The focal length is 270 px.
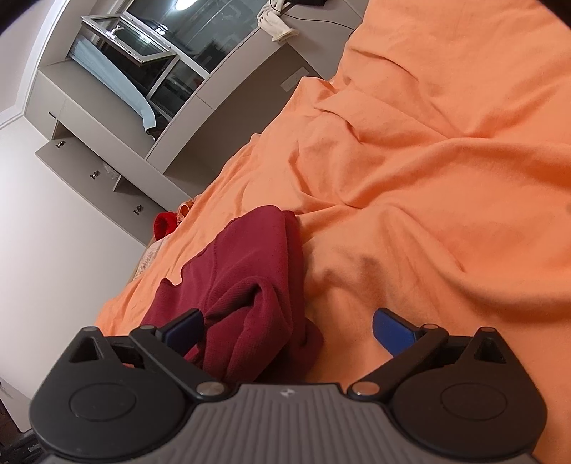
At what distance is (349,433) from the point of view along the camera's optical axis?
4.7cm

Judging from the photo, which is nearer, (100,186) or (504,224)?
(504,224)

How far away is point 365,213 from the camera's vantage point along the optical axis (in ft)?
0.65

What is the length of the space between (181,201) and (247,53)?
128.6 centimetres

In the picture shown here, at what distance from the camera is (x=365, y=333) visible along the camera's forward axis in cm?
14.7

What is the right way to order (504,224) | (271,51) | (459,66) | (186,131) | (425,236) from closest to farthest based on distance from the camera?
(504,224) < (425,236) < (459,66) < (271,51) < (186,131)

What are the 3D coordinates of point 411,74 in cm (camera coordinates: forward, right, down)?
(21.4, 12.9, -18.7)

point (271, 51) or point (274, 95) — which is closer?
point (271, 51)

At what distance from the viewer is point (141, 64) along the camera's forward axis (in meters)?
1.38

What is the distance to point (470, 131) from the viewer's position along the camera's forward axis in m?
0.15

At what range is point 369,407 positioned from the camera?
54 millimetres

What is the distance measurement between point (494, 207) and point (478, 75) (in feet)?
0.49

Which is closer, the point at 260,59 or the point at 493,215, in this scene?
the point at 493,215

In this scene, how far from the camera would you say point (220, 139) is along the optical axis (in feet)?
7.21

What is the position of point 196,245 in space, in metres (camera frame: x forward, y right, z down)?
(0.497, -0.181, -0.012)

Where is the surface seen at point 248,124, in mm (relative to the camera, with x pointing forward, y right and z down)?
(2116, -355, -1101)

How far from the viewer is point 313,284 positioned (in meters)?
0.19

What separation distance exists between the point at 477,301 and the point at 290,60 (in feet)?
7.37

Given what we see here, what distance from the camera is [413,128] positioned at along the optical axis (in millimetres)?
207

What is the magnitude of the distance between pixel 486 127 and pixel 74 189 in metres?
2.60

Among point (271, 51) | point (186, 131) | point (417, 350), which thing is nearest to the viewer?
point (417, 350)

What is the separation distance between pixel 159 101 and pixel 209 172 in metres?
0.95

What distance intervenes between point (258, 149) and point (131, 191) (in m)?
2.18
